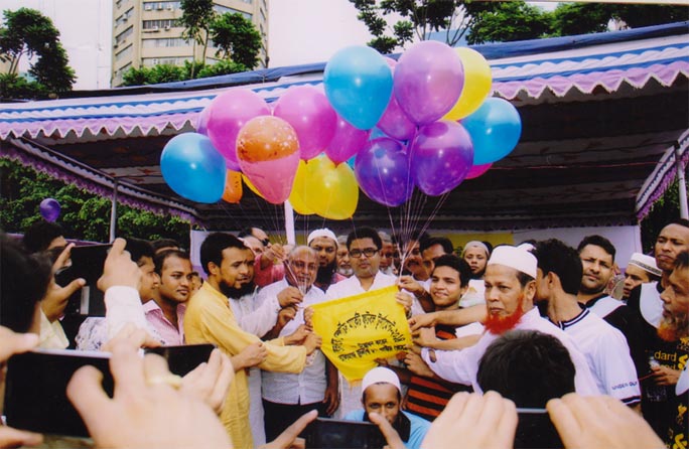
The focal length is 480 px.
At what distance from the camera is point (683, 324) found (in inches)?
89.8

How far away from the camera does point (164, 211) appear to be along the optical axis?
24.5 ft

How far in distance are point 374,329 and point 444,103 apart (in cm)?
124

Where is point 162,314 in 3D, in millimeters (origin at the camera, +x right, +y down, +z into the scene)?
(-1033, 512, 2723)

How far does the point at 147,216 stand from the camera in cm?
1548

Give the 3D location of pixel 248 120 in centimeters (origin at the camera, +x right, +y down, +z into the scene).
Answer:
(-53, -58, 266)

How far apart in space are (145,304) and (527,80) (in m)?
2.72

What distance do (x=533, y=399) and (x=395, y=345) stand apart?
5.37ft

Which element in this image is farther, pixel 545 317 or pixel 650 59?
pixel 650 59

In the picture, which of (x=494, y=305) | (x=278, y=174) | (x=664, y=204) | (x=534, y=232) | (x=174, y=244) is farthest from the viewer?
(x=664, y=204)

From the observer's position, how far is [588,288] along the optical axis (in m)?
2.86

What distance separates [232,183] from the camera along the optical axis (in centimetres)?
346

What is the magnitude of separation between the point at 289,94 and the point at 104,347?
7.24 feet

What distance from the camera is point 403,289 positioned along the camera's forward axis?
9.20ft

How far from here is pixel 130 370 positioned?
464 mm

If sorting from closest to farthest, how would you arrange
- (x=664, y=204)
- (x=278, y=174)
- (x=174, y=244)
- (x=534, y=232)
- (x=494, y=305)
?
1. (x=494, y=305)
2. (x=278, y=174)
3. (x=174, y=244)
4. (x=534, y=232)
5. (x=664, y=204)

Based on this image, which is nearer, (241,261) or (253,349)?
(253,349)

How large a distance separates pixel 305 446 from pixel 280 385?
1.94 meters

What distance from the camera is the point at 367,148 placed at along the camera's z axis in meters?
2.94

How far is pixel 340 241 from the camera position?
4293mm

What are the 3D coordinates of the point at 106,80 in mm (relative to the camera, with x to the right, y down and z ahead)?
(-1923, -1167, 3869)

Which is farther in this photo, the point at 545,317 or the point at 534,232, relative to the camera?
the point at 534,232

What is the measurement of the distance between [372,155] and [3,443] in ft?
8.14
